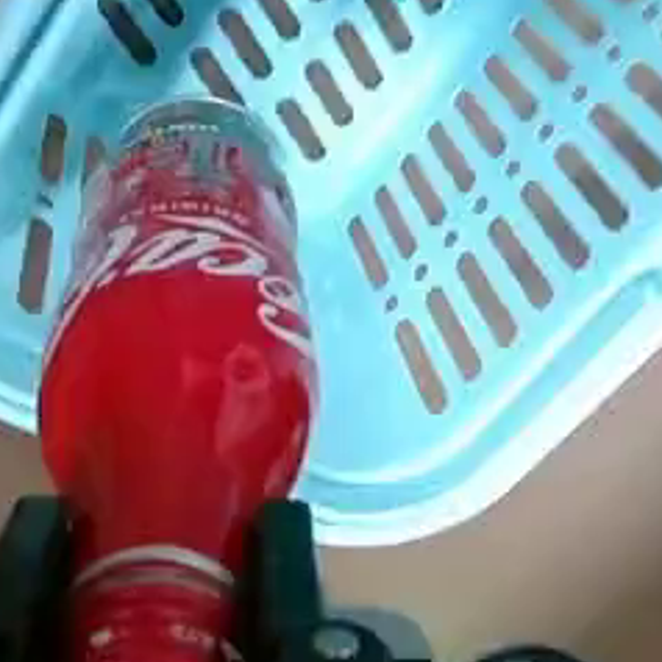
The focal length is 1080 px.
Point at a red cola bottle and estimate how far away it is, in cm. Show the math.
Pixel: (179, 388)
Opposite edges: (42, 438), (291, 485)
Size in pixels = √((291 − 42)² + (485 − 438)²) = 253 px
Real size ≈ 4.0 cm
Depth = focal length × real size ÷ size in pixels = 1080 × 4.0 ÷ 253 = 17.1 cm
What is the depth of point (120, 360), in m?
0.173
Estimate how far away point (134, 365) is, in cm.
17.1
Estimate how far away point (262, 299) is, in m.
0.188
